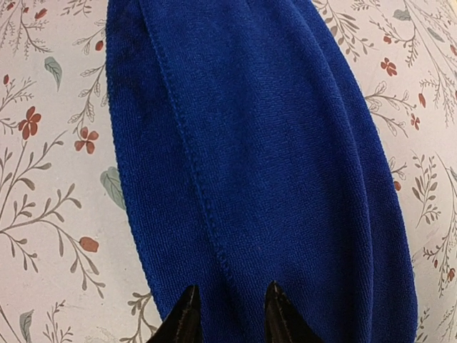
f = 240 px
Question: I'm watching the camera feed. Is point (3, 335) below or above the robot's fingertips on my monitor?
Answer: In the photo, point (3, 335) is below the robot's fingertips.

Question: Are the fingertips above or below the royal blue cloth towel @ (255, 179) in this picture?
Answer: The fingertips appear below the royal blue cloth towel @ (255, 179) in the picture.

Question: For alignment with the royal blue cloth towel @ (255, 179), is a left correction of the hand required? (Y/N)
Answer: N

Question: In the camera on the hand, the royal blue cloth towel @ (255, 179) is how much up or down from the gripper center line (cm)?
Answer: Around 3.4 centimeters up, I think.

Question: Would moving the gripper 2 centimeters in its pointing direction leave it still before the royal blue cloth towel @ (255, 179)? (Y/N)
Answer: Y

